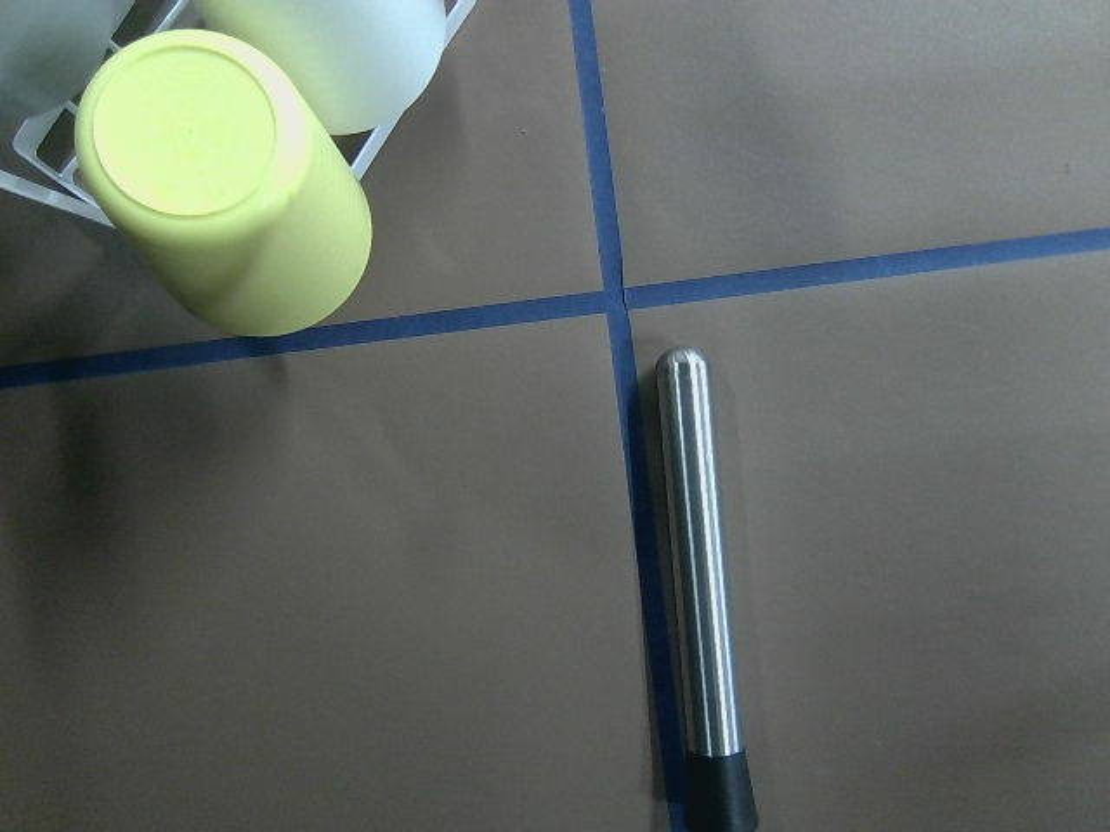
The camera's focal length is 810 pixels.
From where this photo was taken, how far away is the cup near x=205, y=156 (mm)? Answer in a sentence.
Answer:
The cup near x=205, y=156 lies at roughly 200 millimetres from the camera.
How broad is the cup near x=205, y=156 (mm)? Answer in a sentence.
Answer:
A gripper closing on the cup near x=205, y=156 needs an opening of about 56 millimetres.
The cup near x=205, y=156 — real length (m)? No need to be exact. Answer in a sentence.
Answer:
The estimate for the length of the cup near x=205, y=156 is 0.10 metres.
